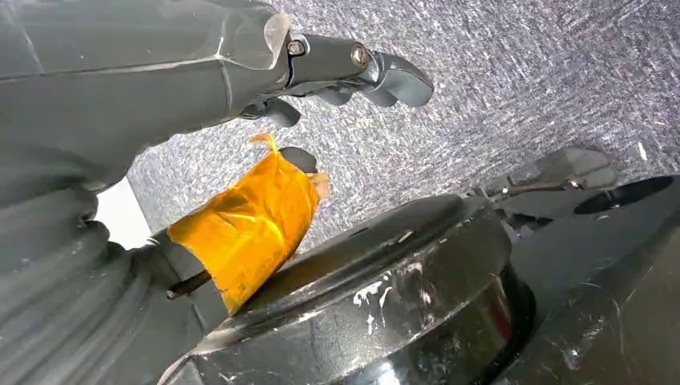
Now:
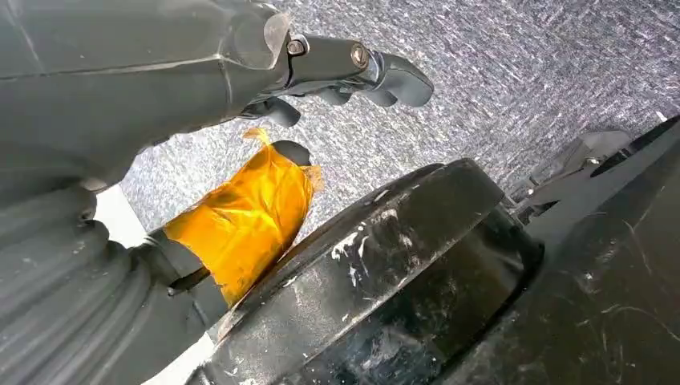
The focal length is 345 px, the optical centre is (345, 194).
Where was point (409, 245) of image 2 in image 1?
[427, 301]
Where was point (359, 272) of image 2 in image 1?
[377, 321]
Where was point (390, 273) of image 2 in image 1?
[405, 327]
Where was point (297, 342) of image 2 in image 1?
[303, 371]
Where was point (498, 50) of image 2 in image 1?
[513, 42]
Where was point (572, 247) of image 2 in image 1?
[563, 316]
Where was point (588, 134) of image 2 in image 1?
[572, 148]
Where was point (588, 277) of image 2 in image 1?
[574, 353]
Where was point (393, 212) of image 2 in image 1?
[418, 266]
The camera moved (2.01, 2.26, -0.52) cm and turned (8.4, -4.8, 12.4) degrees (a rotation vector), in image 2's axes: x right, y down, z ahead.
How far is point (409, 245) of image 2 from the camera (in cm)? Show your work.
Match in image 1: (427, 301)
Lens distortion: small
Corrected for the turn = (427, 301) rotated by (-8.4, 4.8, -12.4) degrees = (492, 337)
Shift in y = 337 - 245 = 92 px
Pixels from centre = 337 - 194 = 143 px
Depth = (focal length * move down - pixels from centre * move ahead) / shift = (345 * 2.26 - 143 * (-0.52)) / 92 = (779.7 - (-74.36)) / 92 = 854.06 / 92 = 9.3 cm
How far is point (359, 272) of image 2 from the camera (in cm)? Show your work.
Match in image 1: (377, 321)
Lens distortion: small
Corrected for the turn = (377, 321) rotated by (-8.4, 4.8, -12.4) degrees = (444, 370)
Shift in y = 370 - 272 = 98 px
Pixels from centre = 370 - 194 = 176 px
Depth = (focal length * move down - pixels from centre * move ahead) / shift = (345 * 2.26 - 176 * (-0.52)) / 98 = (779.7 - (-91.52)) / 98 = 871.22 / 98 = 8.9 cm
